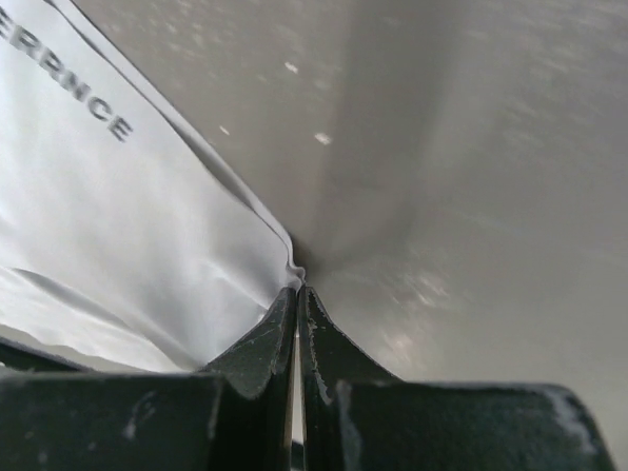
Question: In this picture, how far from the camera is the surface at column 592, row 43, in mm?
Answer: about 88 millimeters

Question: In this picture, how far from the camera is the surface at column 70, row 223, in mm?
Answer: about 167 millimeters

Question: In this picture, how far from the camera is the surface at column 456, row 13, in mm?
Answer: about 91 millimeters

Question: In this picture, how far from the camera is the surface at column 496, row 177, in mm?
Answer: about 112 millimeters

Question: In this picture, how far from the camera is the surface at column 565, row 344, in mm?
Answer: about 143 millimeters

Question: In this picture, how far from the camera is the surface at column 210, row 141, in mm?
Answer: about 128 millimeters

